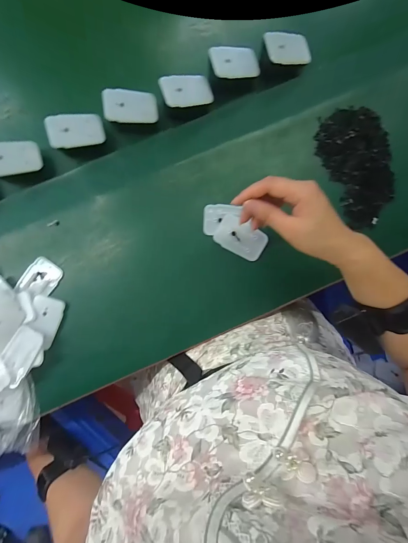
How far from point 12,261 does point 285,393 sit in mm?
387

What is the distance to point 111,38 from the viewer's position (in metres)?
0.604

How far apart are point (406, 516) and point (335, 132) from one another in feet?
1.360

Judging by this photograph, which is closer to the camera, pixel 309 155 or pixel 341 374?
pixel 341 374

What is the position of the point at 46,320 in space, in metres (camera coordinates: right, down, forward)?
(-0.213, 0.066, 0.363)

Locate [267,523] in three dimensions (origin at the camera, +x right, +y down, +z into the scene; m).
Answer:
(0.033, 0.131, 0.139)

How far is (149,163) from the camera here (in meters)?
0.381

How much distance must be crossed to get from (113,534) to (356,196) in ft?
1.488

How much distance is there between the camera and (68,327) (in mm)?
376

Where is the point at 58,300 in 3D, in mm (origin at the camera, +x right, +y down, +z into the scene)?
(-200, 40, 368)

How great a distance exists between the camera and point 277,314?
0.397 m

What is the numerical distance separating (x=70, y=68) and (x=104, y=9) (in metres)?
0.136

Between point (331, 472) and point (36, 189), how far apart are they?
1.456 feet

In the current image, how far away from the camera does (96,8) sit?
55.4 cm

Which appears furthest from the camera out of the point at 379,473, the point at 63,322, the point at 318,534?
the point at 63,322

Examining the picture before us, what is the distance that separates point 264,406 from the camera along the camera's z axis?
0.196 metres

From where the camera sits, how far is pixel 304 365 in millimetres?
224

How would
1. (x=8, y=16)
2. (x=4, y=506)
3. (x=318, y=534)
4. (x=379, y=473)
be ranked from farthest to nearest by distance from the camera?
(x=4, y=506), (x=8, y=16), (x=379, y=473), (x=318, y=534)

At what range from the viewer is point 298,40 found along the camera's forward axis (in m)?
0.368

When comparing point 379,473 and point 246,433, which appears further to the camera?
point 246,433

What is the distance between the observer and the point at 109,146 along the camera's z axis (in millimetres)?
392

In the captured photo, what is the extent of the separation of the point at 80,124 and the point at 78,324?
0.900 feet

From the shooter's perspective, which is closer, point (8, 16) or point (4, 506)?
point (8, 16)
